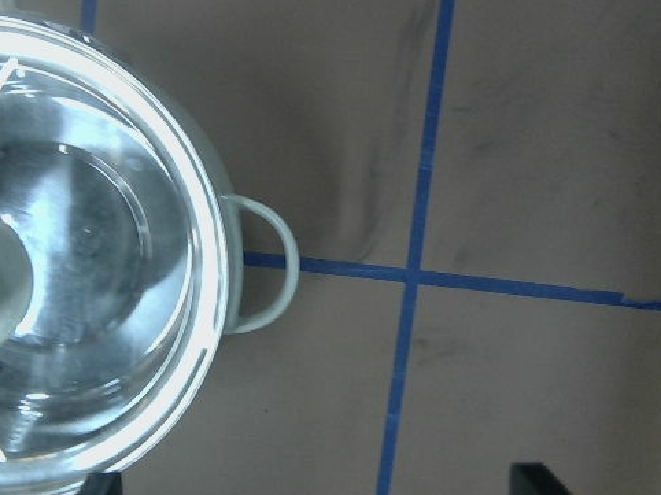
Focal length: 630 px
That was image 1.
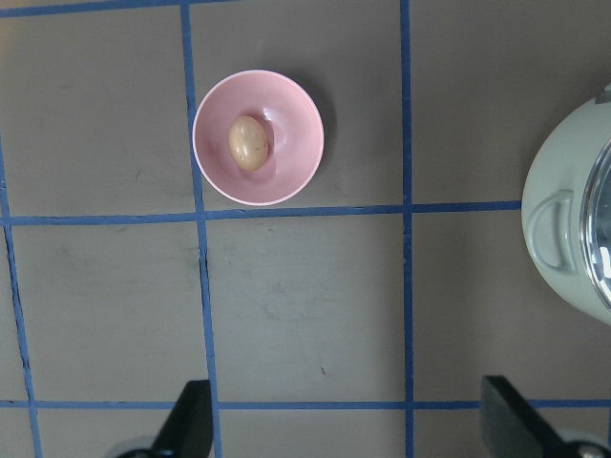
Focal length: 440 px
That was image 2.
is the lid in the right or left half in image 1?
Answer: left
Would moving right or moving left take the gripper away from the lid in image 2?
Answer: left
